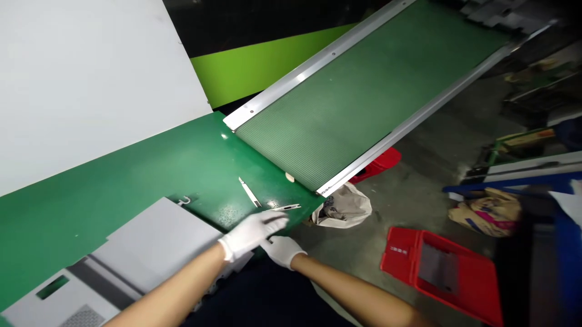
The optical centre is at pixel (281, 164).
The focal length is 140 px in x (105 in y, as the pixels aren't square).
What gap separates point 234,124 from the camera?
0.517 meters

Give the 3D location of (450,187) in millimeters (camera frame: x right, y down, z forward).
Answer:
(2189, 396, 1874)

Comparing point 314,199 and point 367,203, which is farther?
point 367,203

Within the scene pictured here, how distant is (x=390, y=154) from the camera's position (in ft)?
3.736

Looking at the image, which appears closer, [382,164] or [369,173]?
[382,164]

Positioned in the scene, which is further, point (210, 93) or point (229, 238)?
point (210, 93)

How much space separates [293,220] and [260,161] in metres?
0.326

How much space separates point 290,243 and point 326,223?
360 mm

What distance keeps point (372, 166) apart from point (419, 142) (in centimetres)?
141.5

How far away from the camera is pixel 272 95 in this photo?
1.696 feet

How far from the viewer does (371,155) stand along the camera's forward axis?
483 mm

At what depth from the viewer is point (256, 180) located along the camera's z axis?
22.56 inches

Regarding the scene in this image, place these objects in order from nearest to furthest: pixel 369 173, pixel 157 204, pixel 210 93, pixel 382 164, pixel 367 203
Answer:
pixel 157 204 < pixel 210 93 < pixel 367 203 < pixel 382 164 < pixel 369 173

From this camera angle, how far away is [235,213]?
50.0cm

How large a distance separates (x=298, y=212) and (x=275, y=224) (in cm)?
24.4

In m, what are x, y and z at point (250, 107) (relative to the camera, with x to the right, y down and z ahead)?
(-0.115, -0.271, 0.515)

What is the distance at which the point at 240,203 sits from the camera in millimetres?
515

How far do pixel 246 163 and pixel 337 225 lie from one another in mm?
589

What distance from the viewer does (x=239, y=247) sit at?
251 mm

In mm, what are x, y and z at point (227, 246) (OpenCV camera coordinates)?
(-97, 192, 254)

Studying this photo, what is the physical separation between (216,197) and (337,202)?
2.939 ft

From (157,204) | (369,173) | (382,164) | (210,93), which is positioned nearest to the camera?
(157,204)

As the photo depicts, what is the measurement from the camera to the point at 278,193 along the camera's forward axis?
21.95 inches
